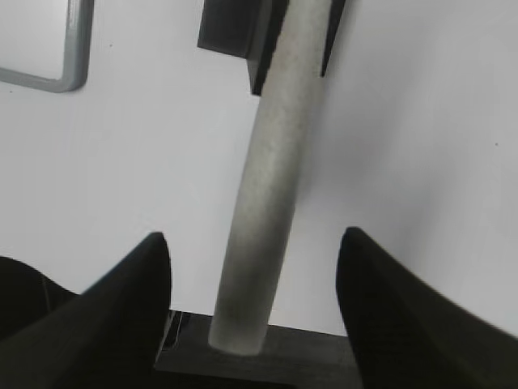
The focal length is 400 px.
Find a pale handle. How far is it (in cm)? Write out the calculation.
Location: (271, 179)
Endpoints: (244, 168), (298, 181)
Apparent size = sqrt((298 - 244)^2 + (181 - 168)^2) = 56 px
Real size: about 1.6 cm
Distance from the camera = focal length * real size / apparent size = 400 * 1.6 / 56 = 11.4 cm
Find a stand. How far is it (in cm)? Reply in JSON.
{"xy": [235, 24], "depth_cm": 22.6}
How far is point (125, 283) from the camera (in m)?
0.088
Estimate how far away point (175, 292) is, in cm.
30.1
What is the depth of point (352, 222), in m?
0.286
